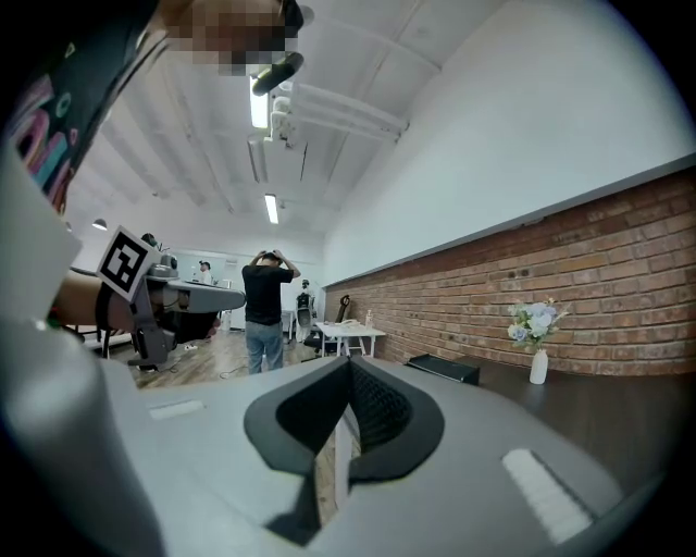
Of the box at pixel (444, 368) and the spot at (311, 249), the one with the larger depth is the spot at (311, 249).
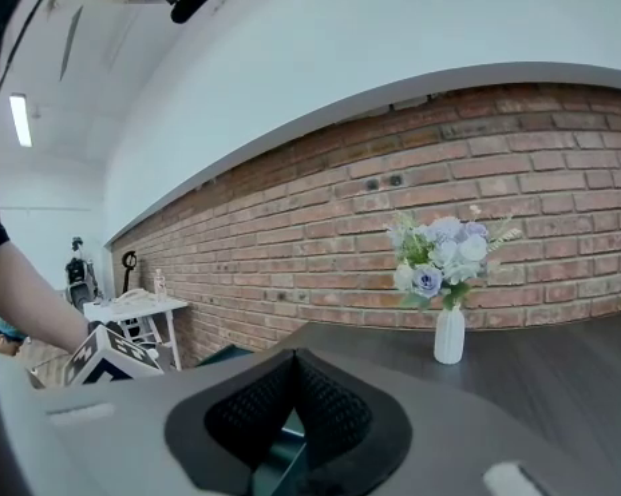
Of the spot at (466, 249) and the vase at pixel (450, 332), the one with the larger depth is the vase at pixel (450, 332).
